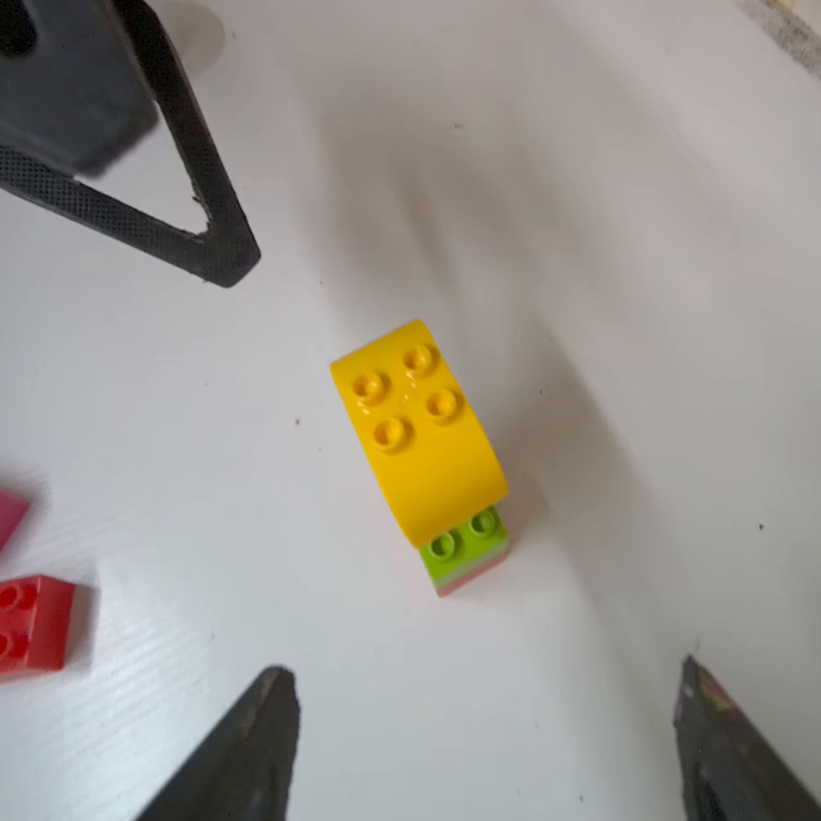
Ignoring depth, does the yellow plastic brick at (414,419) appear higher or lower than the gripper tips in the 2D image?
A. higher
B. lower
A
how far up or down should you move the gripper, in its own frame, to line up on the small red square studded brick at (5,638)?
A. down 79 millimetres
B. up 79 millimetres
A
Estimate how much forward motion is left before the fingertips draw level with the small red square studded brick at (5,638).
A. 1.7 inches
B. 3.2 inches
B
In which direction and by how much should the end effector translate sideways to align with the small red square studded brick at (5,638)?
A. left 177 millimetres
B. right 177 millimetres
A
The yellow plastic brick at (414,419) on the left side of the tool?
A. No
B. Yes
B
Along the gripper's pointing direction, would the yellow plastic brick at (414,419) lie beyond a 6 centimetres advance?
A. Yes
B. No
A
